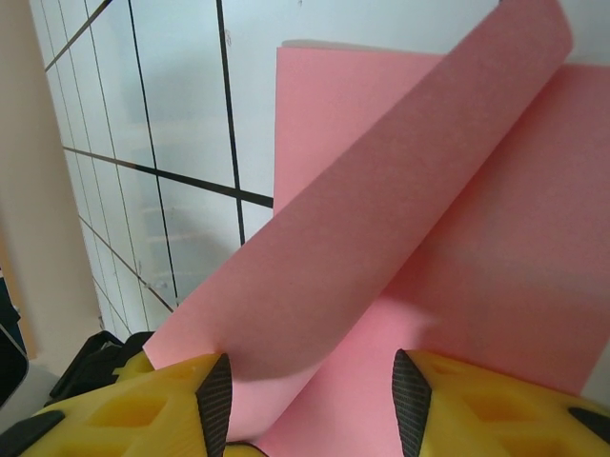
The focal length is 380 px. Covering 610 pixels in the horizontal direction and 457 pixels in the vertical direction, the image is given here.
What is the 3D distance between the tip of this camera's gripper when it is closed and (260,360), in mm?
14

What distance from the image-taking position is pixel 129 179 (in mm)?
280

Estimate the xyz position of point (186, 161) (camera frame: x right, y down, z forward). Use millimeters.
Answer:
(-58, -35, 184)

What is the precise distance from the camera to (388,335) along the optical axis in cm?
10.1

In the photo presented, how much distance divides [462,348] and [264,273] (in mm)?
47

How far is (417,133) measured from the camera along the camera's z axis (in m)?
0.066

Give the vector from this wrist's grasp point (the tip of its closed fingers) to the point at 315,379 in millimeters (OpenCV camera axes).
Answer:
(2, 18, 42)

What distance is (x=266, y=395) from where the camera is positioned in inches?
4.18

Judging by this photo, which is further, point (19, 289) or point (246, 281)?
point (19, 289)

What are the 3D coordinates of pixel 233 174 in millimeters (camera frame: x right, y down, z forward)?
(-28, -23, 149)

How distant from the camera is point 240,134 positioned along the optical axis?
13.8 cm

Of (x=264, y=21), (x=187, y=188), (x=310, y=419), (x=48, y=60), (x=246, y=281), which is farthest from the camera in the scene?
(x=48, y=60)

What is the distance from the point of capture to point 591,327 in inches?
2.46

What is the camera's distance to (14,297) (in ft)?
1.872

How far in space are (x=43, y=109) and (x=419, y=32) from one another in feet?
2.042

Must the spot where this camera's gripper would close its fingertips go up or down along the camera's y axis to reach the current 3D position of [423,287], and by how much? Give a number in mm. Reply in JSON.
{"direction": "up", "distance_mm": 22}

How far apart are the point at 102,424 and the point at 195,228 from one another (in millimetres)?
136

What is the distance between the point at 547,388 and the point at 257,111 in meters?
0.108

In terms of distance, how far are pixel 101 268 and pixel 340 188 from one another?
1.673 feet

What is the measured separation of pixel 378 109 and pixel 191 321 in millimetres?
69

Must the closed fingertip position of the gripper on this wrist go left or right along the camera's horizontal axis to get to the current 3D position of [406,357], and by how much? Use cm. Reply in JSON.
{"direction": "right", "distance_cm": 2.1}

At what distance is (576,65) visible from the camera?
2.21 inches

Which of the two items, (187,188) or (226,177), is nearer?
(226,177)

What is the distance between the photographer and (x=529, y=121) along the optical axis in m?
0.063

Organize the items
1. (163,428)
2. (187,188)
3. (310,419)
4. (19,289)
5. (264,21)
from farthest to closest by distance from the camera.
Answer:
(19,289) > (187,188) > (310,419) > (264,21) > (163,428)

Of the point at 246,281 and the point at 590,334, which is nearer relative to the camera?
the point at 590,334

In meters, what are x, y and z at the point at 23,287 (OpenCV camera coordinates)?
(-0.433, 0.084, 0.574)
